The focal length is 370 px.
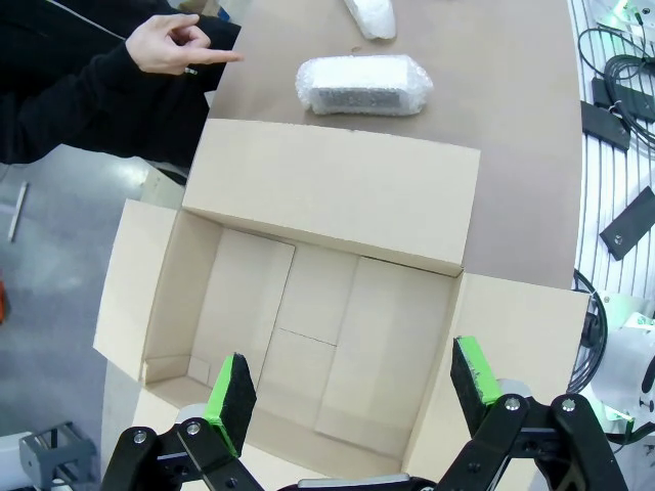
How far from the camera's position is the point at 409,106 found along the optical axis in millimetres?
466

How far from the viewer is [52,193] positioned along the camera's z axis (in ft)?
6.79

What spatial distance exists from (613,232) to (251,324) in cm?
60.9

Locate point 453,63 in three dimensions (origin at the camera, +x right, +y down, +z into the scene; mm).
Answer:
(190, -278, 484)

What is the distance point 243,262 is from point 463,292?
312mm

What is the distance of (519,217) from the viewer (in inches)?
17.07

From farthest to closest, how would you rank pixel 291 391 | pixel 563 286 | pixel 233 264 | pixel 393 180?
pixel 233 264, pixel 291 391, pixel 563 286, pixel 393 180

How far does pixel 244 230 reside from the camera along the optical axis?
0.51 meters

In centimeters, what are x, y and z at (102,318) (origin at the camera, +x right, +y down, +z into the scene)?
(-32.9, 10.2, 47.0)

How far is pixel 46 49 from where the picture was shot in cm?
40.9

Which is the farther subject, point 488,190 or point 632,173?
point 632,173

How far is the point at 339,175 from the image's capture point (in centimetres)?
38.9

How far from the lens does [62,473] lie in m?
1.57

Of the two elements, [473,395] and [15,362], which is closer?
[473,395]

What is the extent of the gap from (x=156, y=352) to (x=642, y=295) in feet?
2.56

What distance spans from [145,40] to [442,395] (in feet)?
1.78

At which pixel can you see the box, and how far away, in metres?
[328, 195], 0.390 metres

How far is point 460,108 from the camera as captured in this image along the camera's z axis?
47.3 cm
